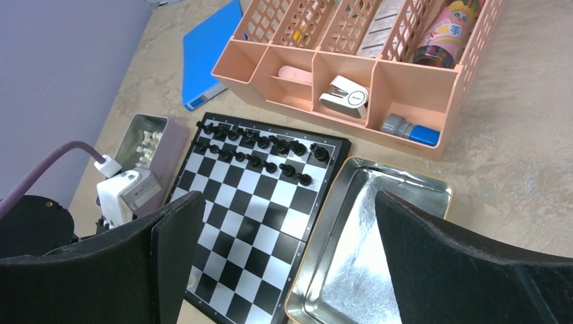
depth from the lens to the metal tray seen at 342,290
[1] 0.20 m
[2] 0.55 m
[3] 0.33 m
3
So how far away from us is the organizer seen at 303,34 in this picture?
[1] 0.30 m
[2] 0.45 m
2
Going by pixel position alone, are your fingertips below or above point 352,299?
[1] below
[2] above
2
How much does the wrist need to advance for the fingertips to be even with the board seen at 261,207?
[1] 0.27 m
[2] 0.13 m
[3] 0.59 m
2
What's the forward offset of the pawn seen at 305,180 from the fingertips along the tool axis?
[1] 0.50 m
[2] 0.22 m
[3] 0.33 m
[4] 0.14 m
4
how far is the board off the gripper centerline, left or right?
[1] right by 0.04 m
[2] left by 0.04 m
2
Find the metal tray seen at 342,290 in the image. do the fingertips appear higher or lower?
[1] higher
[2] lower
1
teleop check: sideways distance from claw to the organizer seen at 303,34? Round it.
right by 0.02 m
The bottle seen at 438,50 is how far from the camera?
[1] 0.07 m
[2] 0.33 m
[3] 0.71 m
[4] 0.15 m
2
